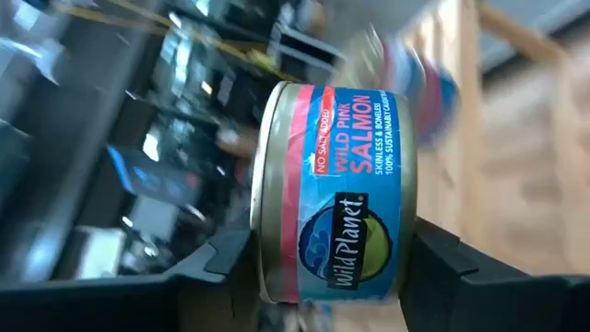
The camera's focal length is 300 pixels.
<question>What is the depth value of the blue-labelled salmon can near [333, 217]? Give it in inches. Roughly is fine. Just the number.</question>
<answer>3</answer>
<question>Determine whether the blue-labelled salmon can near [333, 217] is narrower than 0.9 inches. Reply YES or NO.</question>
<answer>NO</answer>
